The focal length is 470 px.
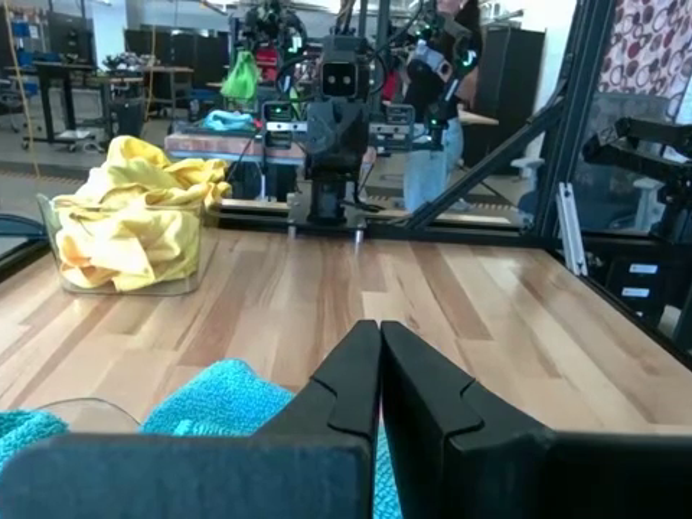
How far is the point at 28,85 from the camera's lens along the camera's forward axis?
4.292 metres

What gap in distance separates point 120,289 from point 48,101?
15.974 feet

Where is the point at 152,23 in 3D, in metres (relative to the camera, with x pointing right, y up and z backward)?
(-1.725, 2.096, -4.117)

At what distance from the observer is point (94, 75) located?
13.947ft

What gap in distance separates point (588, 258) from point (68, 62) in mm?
4784

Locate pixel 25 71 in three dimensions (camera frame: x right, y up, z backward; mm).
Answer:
(-2886, 1693, -4136)

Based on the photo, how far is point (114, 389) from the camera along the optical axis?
1.202 ft

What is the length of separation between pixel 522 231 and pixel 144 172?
606mm

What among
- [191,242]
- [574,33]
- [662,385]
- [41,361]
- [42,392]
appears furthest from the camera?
[574,33]

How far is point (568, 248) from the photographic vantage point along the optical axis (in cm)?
71.6

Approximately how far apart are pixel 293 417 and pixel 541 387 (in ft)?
1.341

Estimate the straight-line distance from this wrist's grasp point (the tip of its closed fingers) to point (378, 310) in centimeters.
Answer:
42.5

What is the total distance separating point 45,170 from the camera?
4038 mm

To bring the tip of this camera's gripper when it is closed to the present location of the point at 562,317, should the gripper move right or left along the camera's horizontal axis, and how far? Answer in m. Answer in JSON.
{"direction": "right", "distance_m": 0.246}

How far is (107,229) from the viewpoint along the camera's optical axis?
484mm

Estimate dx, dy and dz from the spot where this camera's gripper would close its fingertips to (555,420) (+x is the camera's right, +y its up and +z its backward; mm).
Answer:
(160, -110, -266)

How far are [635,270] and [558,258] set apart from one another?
0.529 ft

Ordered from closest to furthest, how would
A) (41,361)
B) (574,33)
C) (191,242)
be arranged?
1. (41,361)
2. (191,242)
3. (574,33)

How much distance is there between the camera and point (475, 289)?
60.6 centimetres

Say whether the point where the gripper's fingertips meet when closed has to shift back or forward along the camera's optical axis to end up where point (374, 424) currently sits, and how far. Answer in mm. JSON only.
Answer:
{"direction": "back", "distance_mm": 48}

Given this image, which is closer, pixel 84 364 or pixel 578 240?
pixel 84 364

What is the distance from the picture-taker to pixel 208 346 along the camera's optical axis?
0.435m

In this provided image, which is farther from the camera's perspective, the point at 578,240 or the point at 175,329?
the point at 578,240

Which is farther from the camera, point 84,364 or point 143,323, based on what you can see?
point 143,323

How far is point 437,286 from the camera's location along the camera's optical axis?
0.606 m

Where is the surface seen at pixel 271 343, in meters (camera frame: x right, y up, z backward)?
(-0.072, -0.081, -0.449)

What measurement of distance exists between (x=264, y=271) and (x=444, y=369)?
1.789 ft
